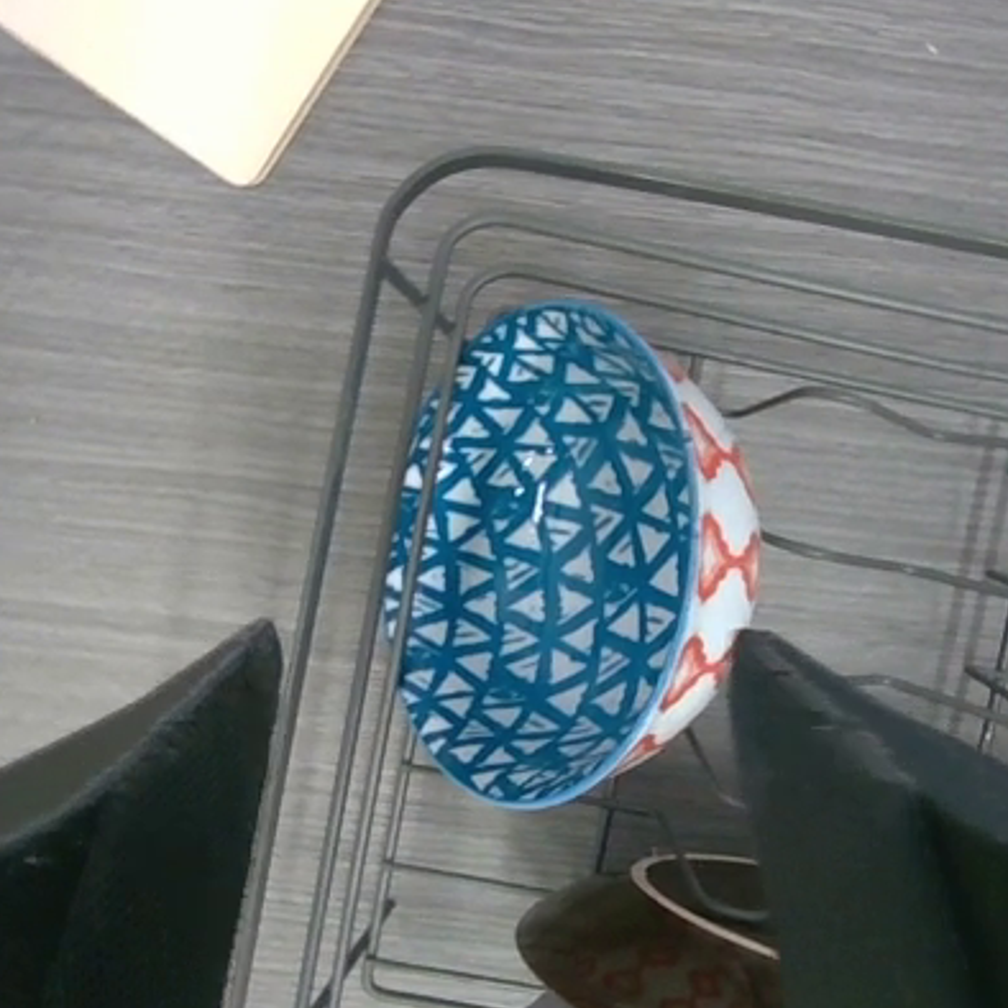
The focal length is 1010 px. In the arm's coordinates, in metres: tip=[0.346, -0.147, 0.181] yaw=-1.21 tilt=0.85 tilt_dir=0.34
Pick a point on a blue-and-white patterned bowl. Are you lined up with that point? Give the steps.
Blue-and-white patterned bowl: pixel (561, 546)
Going straight down, the gripper lands at: (508, 573)
Error right in the image ≈ 0.015 m
Error up in the image ≈ 0.007 m
Image right, in the arm's axes = (cos(yaw), sin(yaw)) = (cos(-1.21), sin(-1.21)) = (0.353, -0.936)
Image up, in the arm's axes = (-sin(yaw), cos(yaw)) = (0.936, 0.353)
Move = error right × image right + error up × image up = 0.015 × (0.353, -0.936) + 0.007 × (0.936, 0.353) = (0.012, -0.012) m
Goal = tip + move = (0.346, -0.147) + (0.012, -0.012) = (0.358, -0.159) m
Length of the move = √(0.012² + (-0.012)²) = 0.017 m
Lined up (within 0.02 m)? 0.017 < 0.02, so yes
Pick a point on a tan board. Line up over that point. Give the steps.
Tan board: pixel (208, 19)
Going straight down, the gripper lands at: (508, 573)
Error right in the image ≈ -0.090 m
Error up in the image ≈ 0.164 m
Image right, in the arm's axes = (cos(yaw), sin(yaw)) = (cos(-1.21), sin(-1.21)) = (0.353, -0.936)
Image up, in the arm's axes = (-sin(yaw), cos(yaw)) = (0.936, 0.353)
Move = error right × image right + error up × image up = -0.090 × (0.353, -0.936) + 0.164 × (0.936, 0.353) = (0.122, 0.142) m
Goal = tip + move = (0.346, -0.147) + (0.122, 0.142) = (0.468, -0.005) m
Length of the move = √(0.122² + 0.142²) = 0.187 m
Lined up before moving (within 0.02 m)? 0.187 ≥ 0.02, so no
